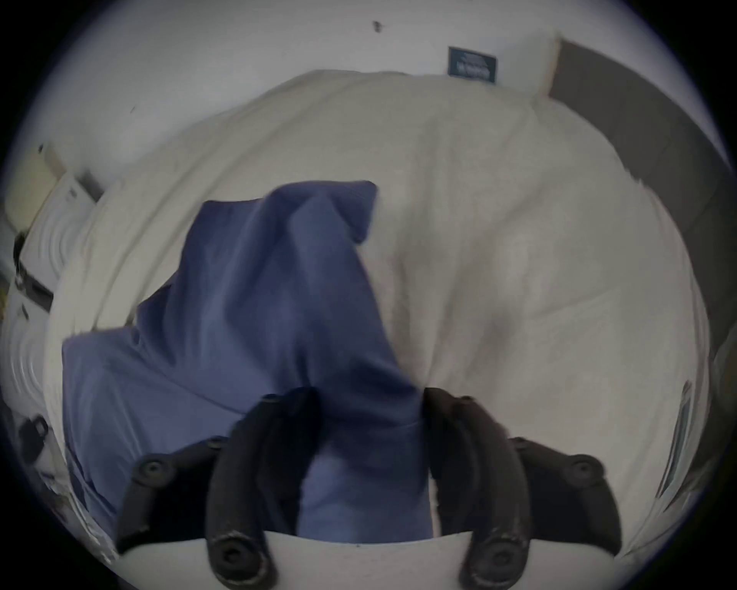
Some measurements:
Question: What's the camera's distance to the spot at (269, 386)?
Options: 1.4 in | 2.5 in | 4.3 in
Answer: 4.3 in

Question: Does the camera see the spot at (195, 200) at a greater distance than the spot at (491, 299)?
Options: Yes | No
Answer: Yes

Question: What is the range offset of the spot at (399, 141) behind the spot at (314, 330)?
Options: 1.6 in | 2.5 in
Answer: 2.5 in

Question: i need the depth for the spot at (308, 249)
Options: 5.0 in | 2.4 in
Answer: 5.0 in

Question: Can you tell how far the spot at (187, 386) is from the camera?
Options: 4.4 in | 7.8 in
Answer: 4.4 in

